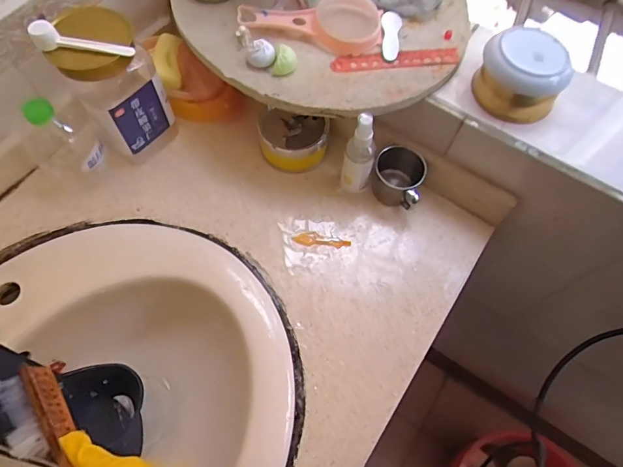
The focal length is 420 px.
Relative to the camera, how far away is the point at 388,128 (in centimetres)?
56.3

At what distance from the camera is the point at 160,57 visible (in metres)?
0.598

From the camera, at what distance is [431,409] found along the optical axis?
1.287 meters

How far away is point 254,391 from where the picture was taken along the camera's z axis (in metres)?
0.478

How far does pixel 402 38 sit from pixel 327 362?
1.365 ft

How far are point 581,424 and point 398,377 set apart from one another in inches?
31.81

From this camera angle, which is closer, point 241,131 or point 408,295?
point 408,295

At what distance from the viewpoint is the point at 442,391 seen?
1295 millimetres

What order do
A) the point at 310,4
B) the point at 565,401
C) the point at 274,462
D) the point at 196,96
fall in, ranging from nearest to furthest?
the point at 274,462 < the point at 310,4 < the point at 196,96 < the point at 565,401

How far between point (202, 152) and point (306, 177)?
160 millimetres

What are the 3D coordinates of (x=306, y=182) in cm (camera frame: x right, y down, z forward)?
(-0.8, -7.4, 60.7)

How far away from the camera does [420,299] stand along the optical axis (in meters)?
0.538

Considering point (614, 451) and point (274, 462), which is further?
point (614, 451)

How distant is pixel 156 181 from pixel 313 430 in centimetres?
39.5

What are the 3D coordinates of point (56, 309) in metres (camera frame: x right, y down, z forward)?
(-0.311, 0.093, 0.507)

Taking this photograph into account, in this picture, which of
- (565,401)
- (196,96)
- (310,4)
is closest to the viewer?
(310,4)

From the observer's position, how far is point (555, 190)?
0.527 meters

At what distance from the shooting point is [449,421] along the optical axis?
4.168 feet

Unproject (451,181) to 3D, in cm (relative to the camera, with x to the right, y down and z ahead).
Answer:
(19.4, -7.2, 57.5)

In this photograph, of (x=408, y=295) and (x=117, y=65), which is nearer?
(x=117, y=65)

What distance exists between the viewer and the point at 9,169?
568mm

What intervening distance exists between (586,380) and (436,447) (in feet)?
1.952

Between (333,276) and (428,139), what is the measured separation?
22.2 cm
